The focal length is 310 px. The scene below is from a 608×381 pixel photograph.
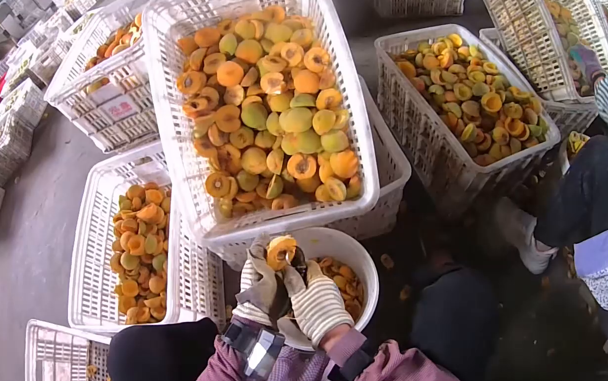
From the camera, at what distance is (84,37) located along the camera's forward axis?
2.392 feet

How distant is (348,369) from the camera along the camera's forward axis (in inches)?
13.41

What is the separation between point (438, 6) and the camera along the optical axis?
48.85 inches

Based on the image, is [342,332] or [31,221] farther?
[31,221]

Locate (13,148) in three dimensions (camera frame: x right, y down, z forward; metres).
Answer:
(-1.912, -0.344, 1.317)

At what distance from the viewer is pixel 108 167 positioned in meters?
0.819

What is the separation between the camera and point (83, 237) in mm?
689

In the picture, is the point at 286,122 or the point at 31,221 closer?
the point at 286,122

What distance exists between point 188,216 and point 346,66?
15.53 inches

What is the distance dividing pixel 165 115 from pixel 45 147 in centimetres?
166.0

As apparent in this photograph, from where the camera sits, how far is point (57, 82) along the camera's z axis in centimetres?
60.8

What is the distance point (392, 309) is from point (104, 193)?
0.947m

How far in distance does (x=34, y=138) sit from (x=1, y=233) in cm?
73.9

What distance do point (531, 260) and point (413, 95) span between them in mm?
572

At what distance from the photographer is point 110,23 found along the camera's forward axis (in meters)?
0.853

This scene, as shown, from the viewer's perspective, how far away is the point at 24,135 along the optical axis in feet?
4.807

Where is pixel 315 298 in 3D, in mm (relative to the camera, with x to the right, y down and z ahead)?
(17, 144, 392)

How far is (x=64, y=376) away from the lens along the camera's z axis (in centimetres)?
61.9

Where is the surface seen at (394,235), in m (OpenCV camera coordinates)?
(0.258, 0.124, 0.835)

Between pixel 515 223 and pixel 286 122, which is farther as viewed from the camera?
pixel 515 223

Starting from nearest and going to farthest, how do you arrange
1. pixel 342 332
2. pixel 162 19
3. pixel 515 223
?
1. pixel 342 332
2. pixel 162 19
3. pixel 515 223

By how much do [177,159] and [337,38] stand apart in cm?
36.6

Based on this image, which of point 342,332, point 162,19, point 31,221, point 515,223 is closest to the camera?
point 342,332
